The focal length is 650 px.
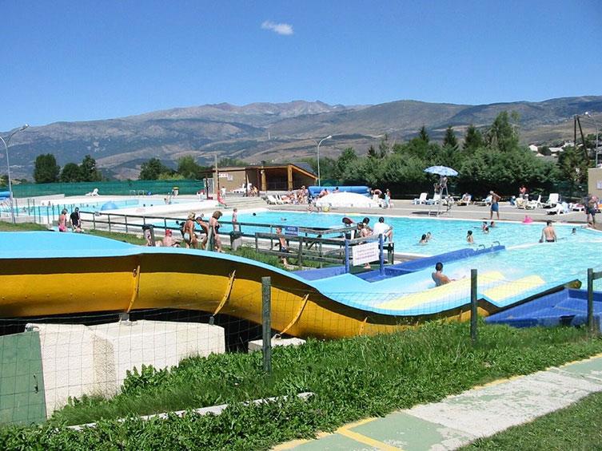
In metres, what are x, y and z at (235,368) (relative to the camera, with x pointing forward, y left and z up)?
(6.68, 0.68, -1.48)

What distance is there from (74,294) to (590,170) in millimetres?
34272

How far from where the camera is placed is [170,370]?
7.19 metres

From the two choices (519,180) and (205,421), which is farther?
(519,180)

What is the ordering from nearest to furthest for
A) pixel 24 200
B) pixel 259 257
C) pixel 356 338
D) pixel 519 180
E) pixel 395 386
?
pixel 395 386, pixel 356 338, pixel 259 257, pixel 519 180, pixel 24 200

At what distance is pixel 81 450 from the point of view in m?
4.47

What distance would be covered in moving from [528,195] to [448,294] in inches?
1294

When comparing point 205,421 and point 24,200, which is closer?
point 205,421

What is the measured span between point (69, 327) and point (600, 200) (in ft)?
110

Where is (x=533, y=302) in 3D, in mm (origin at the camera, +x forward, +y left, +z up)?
(12164, -4383, -1461)

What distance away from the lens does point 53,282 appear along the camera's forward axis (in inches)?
275

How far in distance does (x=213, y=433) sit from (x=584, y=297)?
9804mm

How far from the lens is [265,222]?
38.1m

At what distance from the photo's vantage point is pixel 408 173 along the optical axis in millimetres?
50344

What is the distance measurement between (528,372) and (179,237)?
751 inches

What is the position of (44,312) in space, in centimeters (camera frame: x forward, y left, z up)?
(714, 284, -96)

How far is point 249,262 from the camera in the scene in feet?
26.8

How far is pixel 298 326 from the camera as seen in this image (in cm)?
888

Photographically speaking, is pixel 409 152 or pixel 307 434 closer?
pixel 307 434

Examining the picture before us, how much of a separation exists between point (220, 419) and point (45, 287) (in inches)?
120

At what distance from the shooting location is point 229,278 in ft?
26.5

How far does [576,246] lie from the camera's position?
23.3m

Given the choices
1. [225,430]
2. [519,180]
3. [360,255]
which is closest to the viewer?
[225,430]
